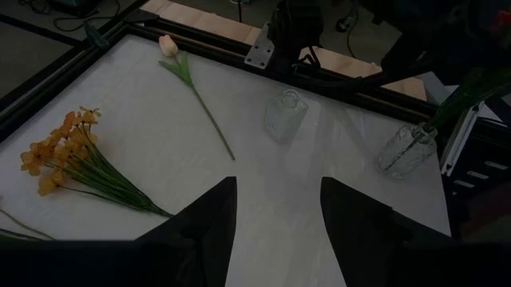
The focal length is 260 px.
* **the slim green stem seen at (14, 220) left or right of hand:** left
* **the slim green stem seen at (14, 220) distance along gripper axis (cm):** 18
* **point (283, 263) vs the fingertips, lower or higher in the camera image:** lower
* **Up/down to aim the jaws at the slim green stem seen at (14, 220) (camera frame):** down
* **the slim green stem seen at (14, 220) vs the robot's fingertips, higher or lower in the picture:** lower
